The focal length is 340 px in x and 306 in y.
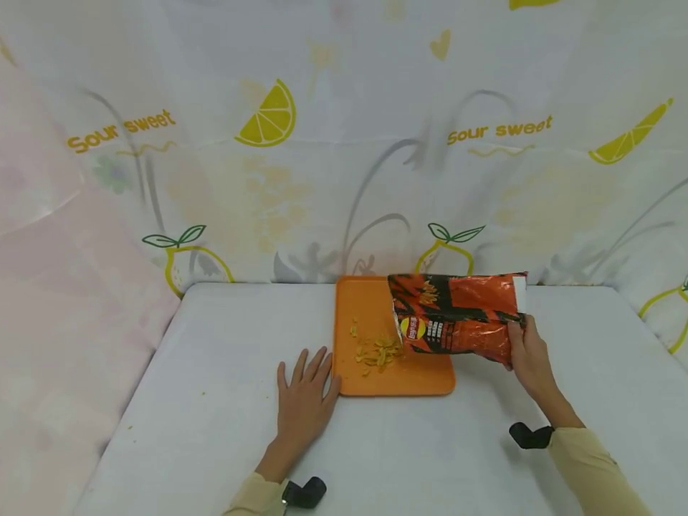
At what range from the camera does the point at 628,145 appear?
19.58 inches

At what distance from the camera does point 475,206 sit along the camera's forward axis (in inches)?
24.27

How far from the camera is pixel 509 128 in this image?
0.506 metres

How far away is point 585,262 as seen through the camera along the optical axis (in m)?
0.700

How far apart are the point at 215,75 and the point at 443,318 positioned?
515 mm

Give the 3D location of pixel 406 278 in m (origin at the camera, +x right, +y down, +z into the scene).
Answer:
(0.105, 0.038, 0.554)

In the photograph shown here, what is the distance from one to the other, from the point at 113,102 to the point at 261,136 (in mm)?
193

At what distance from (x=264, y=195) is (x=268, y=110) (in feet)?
0.527

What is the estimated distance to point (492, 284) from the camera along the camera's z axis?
1.681 ft

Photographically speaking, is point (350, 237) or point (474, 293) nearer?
point (474, 293)

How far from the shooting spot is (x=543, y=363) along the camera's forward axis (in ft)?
1.515

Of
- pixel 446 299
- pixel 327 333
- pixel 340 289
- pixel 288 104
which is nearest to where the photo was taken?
pixel 288 104

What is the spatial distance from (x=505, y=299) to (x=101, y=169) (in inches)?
25.47

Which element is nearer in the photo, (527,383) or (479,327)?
(527,383)

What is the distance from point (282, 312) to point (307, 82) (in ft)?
1.494

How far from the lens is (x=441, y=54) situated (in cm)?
43.7

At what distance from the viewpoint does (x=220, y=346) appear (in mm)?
633

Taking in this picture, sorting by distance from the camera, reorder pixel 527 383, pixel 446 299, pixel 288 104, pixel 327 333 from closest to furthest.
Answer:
pixel 527 383 < pixel 288 104 < pixel 446 299 < pixel 327 333

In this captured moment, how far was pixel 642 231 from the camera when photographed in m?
0.641

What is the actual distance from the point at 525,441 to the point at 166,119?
69.2cm

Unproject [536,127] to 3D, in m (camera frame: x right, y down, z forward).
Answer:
(0.296, -0.222, 0.496)

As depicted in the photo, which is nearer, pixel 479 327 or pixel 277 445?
pixel 277 445

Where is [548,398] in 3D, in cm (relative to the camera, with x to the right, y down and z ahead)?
(27.6, 21.1, 43.5)
